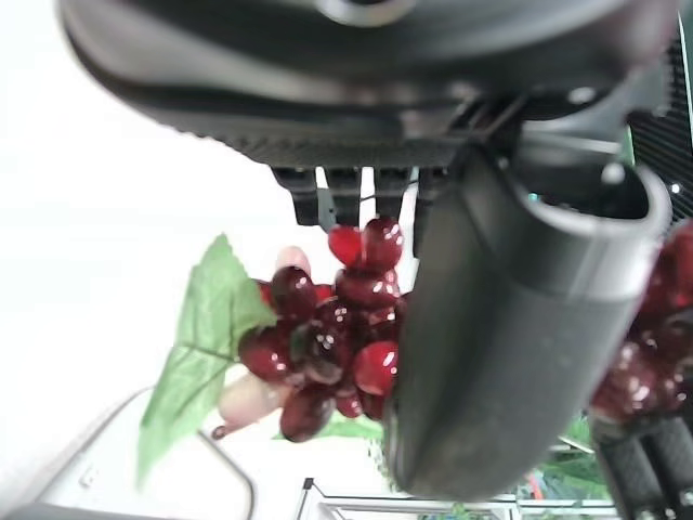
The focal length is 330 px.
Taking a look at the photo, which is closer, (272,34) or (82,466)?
(272,34)

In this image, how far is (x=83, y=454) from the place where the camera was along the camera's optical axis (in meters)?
0.545

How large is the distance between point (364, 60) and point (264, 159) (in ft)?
0.141

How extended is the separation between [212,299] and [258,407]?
2.74 inches

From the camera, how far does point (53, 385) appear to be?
553 mm

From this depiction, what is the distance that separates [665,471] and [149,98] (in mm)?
204

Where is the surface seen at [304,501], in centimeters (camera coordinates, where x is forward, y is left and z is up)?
(101.5, 17.7, -72.0)

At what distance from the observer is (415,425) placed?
0.074 m

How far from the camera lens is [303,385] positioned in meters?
0.137

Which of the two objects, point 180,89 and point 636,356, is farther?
point 636,356

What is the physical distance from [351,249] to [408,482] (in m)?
0.092

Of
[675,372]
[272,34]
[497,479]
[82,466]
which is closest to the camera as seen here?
[272,34]

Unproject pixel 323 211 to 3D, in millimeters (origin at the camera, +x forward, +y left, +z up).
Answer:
(147, 17, 25)

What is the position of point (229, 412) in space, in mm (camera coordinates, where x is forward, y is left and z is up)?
(150, 61, -65)

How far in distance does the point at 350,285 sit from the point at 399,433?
0.212 feet

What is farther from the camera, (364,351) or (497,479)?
(364,351)

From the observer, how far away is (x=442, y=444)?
6.9 cm

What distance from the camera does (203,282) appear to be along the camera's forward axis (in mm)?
187

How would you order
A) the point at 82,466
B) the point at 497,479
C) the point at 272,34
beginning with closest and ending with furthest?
1. the point at 272,34
2. the point at 497,479
3. the point at 82,466

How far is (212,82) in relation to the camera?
0.171 ft

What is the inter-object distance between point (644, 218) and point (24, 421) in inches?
30.46

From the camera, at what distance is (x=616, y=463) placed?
0.132m

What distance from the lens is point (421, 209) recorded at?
120 mm
